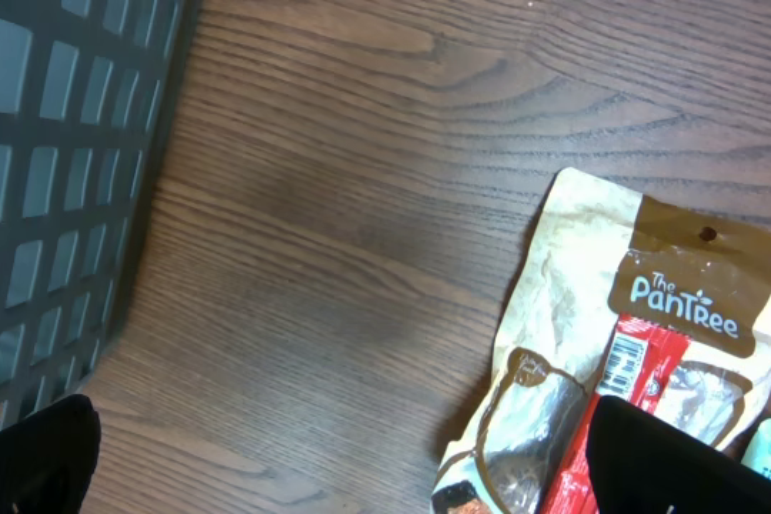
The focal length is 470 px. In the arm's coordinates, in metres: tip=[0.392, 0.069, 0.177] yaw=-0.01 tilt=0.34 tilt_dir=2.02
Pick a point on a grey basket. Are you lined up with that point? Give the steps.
Grey basket: pixel (24, 83)
Going straight down, the gripper lands at: (382, 271)
Gap right in the picture ≈ -0.102 m
Gap up in the picture ≈ 0.078 m
Picture right, in the arm's axes = (cos(yaw), sin(yaw)) = (cos(-0.01), sin(-0.01)) = (1.000, -0.010)
Picture up, in the arm's axes = (-sin(yaw), cos(yaw)) = (0.010, 1.000)
Move = gap right × picture right + gap up × picture up = -0.102 × (1.000, -0.010) + 0.078 × (0.010, 1.000) = (-0.101, 0.079) m
Goal = tip + move = (0.392, 0.069) + (-0.101, 0.079) = (0.291, 0.148) m
Length of the move = √((-0.101)² + 0.079²) = 0.128 m
Lined up (within 0.02 m)? 0.128 ≥ 0.02, so no
